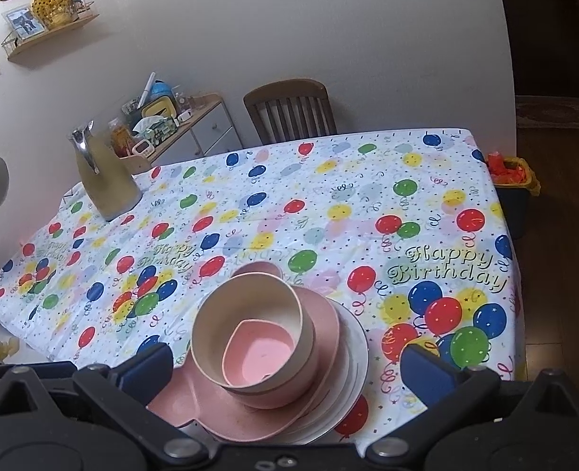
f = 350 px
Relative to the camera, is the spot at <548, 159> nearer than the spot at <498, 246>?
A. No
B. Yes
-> A. No
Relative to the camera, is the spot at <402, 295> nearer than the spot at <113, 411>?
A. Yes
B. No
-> B. No
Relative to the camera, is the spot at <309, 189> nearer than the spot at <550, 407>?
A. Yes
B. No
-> B. No
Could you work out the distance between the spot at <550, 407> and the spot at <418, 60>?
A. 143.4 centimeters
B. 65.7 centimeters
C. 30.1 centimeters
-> A. 143.4 centimeters
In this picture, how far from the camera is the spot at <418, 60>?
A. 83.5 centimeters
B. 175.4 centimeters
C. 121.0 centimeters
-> C. 121.0 centimeters
